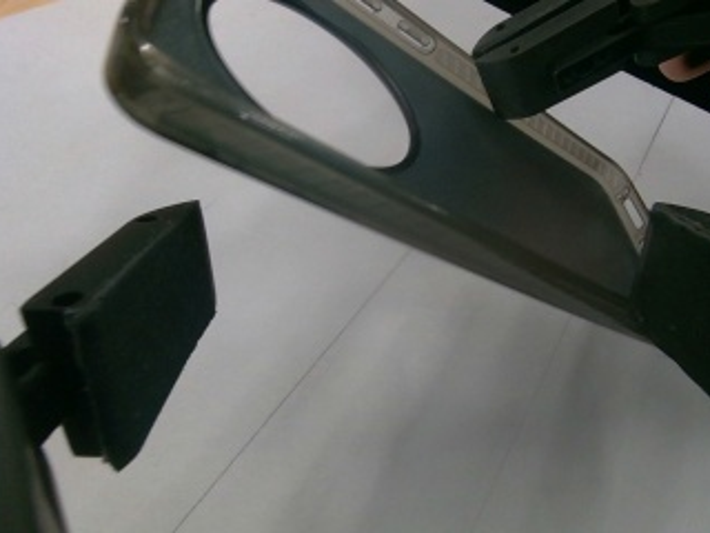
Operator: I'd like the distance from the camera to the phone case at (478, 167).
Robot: Somewhere near 127 mm.
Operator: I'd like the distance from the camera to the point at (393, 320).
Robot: Somewhere near 237 mm.
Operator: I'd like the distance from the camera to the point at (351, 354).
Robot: Somewhere near 224 mm.
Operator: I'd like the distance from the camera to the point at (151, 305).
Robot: Somewhere near 81 mm.
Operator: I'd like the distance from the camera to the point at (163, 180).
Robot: Somewhere near 266 mm.
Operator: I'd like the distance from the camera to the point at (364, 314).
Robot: Somewhere near 237 mm.
